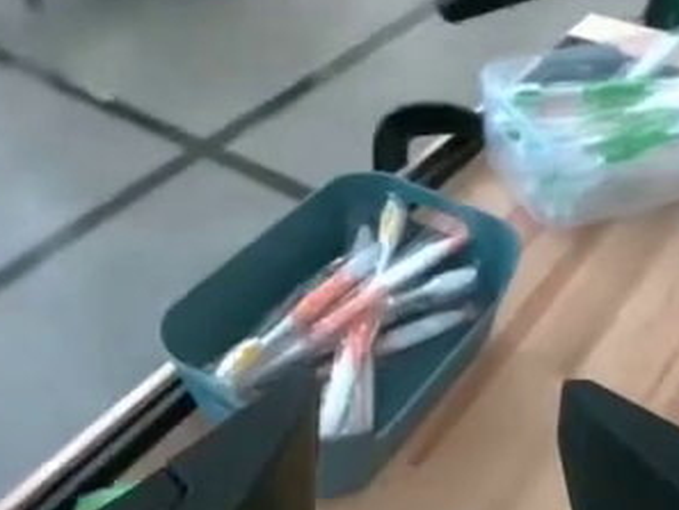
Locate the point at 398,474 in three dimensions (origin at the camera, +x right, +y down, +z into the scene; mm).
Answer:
(35, 128, 423)

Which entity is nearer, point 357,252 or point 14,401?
point 357,252

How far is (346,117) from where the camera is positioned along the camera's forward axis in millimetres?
2403

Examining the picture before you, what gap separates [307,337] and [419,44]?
8.107 ft

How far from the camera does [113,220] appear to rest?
6.752 feet

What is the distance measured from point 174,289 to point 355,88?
1069 mm

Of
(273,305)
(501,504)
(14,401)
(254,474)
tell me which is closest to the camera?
(254,474)

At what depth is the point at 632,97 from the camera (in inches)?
23.61

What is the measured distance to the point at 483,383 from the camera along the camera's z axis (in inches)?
18.44

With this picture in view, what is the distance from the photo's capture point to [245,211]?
2.054 m

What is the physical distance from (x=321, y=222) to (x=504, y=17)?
8.690 ft

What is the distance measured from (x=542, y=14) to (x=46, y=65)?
1.888 m

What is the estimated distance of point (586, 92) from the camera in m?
0.613

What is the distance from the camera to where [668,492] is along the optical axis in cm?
7.0

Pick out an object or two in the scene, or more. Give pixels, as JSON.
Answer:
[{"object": "teal bin", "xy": [453, 344]}]

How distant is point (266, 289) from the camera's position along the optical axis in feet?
1.570

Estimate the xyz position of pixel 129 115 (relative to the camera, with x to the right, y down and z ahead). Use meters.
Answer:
(-0.689, -0.455, 2.496)

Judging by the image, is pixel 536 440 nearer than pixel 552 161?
Yes
